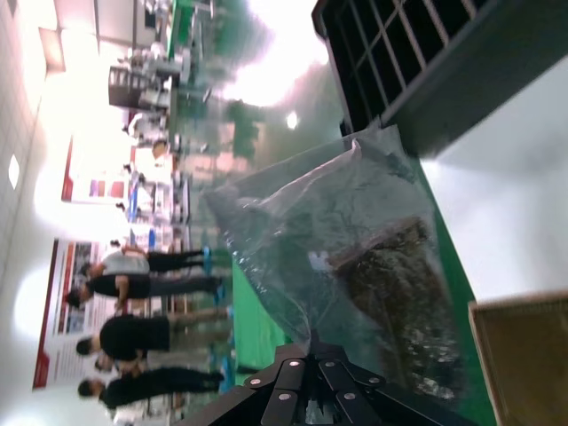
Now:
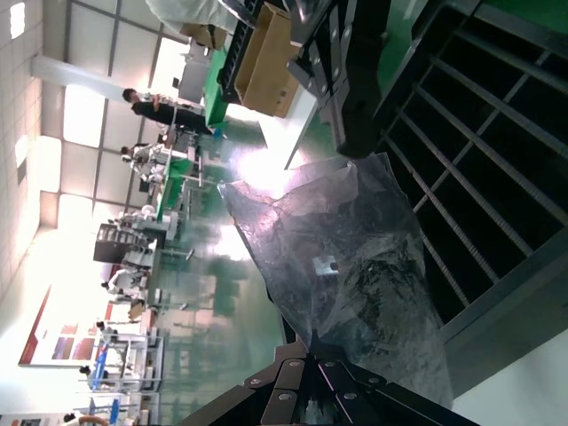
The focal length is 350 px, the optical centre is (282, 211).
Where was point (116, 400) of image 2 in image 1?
[152, 231]
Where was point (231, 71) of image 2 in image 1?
out of view
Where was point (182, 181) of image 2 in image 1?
[191, 13]
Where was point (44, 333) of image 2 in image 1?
[77, 174]
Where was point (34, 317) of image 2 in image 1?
[64, 159]
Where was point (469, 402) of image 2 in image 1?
[532, 93]
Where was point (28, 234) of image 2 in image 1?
[38, 77]
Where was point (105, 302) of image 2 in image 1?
[128, 146]
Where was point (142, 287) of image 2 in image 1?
[162, 127]
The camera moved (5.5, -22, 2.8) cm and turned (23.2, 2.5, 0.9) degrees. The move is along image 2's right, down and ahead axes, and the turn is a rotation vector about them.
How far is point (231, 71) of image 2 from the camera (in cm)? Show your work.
Same point in image 1: out of view, so can't triangulate
Depth by eye ≈ 158.9 cm
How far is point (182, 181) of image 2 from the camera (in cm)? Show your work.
Same point in image 1: (191, 13)
Lens distortion: small
With the camera's turn undone = (191, 13) rotated by (-23.2, -2.5, -0.9) degrees = (185, 173)
Parallax in y = 173 − 181 = -8 px, too small to triangulate
Depth by eye ≈ 668.6 cm
